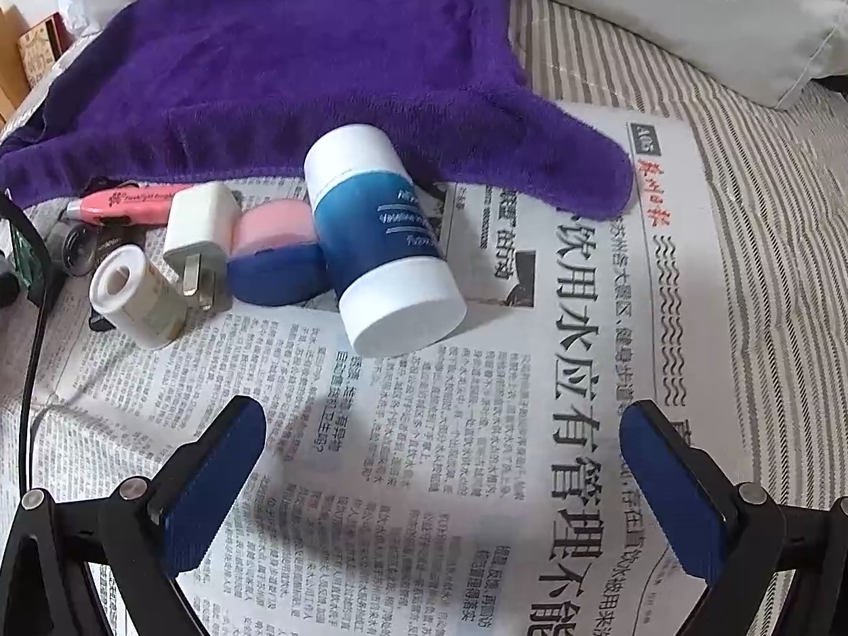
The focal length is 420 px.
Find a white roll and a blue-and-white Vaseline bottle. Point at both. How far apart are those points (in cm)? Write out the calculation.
White roll: pixel (131, 292), depth ≈ 11.2 cm
Blue-and-white Vaseline bottle: pixel (399, 298), depth ≈ 10.9 cm
Difference in the image plane ≈ 9.4 cm
Depth difference = 11.2 − 10.9 = 0.3 cm
Straight-line distance = √(difference in the image plane² + depth difference²) = √(9.4² + 0.3²) = 9.4 cm
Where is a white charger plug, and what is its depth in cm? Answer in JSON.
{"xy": [203, 215], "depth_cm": 13.3}
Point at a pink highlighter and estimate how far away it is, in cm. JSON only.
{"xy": [143, 207], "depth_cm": 14.7}
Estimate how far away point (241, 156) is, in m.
0.161
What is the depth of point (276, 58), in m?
0.213
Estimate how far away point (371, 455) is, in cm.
11.7
